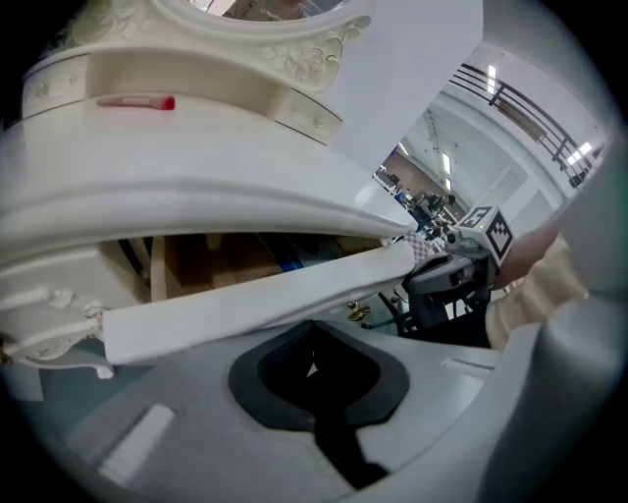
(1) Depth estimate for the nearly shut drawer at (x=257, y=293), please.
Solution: about 96 millimeters
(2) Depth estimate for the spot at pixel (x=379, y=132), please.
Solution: about 545 millimeters
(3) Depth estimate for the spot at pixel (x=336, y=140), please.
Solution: about 493 millimeters
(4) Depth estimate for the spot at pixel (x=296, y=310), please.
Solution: about 103 millimeters
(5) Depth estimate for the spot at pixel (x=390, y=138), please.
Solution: about 607 millimeters
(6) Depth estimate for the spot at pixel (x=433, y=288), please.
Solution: about 176 millimeters
